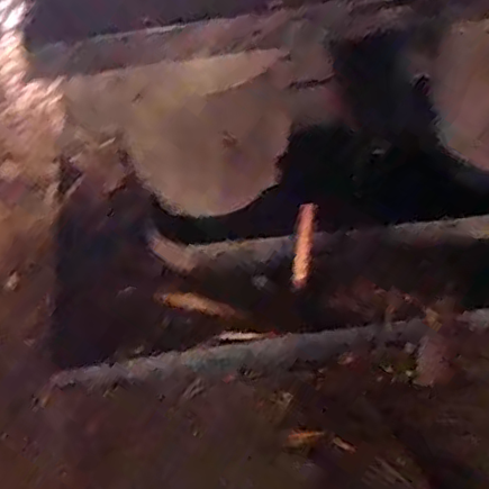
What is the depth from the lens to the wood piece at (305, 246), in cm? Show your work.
Edge pixels: (307, 203), (298, 289)
Real span across the view ≈ 20.7 cm
Span in pixels = √((307 − 298)² + (289 − 203)²) = 86 px
Focal length ≈ 660 px
Depth = focal length × real span ÷ span in pixels = 660 × 20.7 ÷ 86 = 158.9 cm
